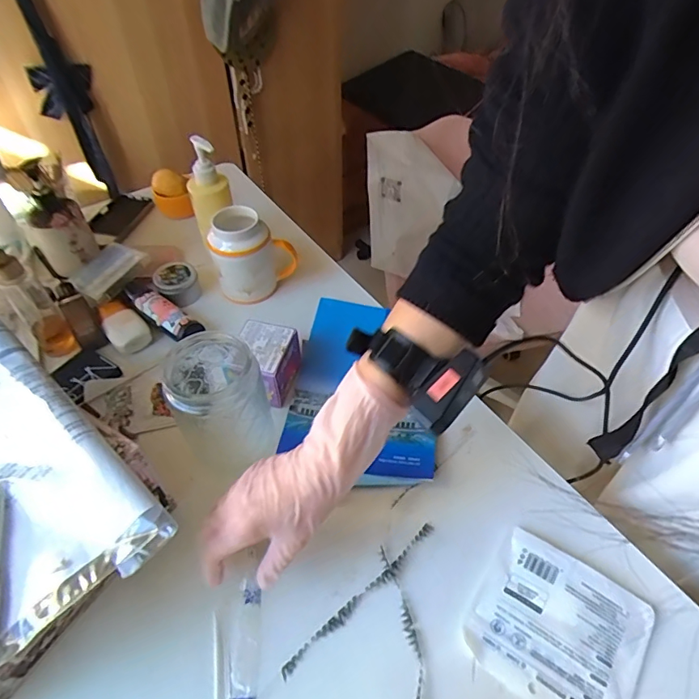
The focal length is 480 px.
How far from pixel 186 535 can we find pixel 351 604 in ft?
0.58

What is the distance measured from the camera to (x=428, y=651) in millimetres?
413

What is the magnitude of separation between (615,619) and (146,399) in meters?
0.53

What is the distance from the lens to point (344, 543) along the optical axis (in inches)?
18.60

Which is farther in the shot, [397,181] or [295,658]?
[397,181]

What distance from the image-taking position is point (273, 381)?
54.1cm

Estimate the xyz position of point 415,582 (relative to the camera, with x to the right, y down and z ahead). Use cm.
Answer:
(6.1, 21.7, 44.7)

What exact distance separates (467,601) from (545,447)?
350mm

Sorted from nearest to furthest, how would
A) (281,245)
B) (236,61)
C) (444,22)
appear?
(281,245) < (236,61) < (444,22)

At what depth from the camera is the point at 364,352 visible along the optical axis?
41.1 cm

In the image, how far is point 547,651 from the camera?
409mm

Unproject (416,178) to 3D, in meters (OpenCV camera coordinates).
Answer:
(0.145, -0.371, 1.042)

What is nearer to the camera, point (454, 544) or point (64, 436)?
point (64, 436)

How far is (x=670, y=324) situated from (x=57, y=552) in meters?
0.51

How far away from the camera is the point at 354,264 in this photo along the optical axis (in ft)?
5.95

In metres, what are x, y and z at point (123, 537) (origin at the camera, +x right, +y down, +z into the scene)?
(-0.164, 0.136, 0.348)

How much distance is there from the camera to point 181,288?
0.68 metres

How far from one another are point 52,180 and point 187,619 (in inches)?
25.36

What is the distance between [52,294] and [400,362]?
1.691ft

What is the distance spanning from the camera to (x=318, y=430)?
398 mm

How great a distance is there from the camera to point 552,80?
0.857 feet

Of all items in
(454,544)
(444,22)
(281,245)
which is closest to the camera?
(454,544)

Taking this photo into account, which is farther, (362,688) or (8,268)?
(8,268)
